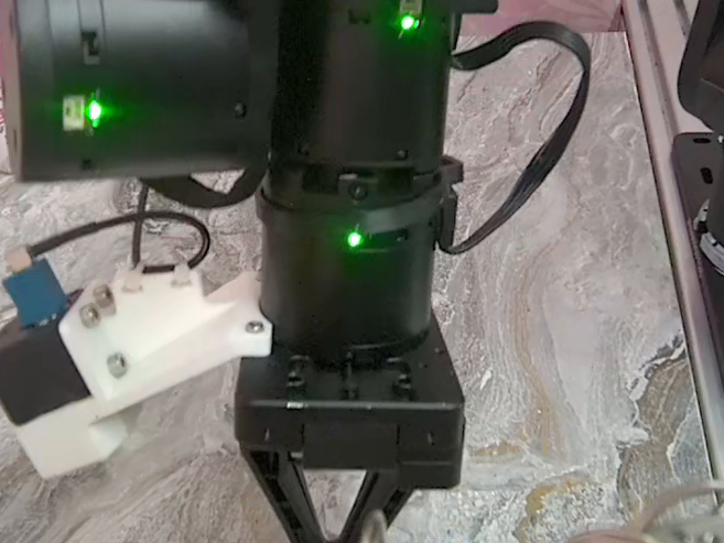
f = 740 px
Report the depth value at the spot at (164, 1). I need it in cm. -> 16.2 centimetres
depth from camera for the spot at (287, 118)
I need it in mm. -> 199 millimetres
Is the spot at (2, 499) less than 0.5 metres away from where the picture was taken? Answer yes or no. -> yes
